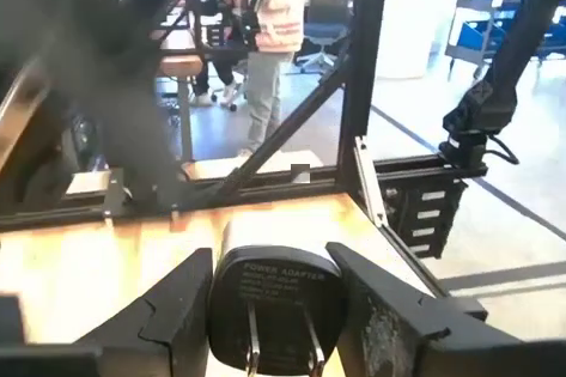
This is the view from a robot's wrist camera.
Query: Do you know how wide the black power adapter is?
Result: 0.030 m
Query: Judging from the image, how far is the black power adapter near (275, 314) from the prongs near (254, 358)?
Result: 0.011 m
